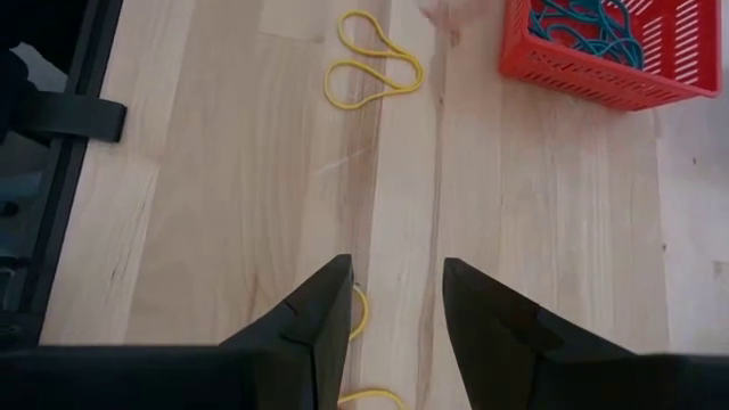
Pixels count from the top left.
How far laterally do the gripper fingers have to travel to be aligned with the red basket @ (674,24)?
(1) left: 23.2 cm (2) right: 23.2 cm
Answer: 2
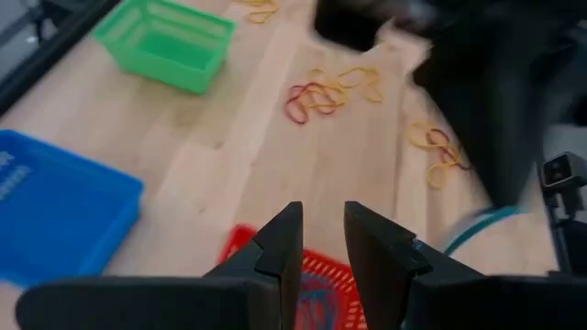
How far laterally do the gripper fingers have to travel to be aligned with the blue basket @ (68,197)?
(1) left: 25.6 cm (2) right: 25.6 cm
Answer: 1
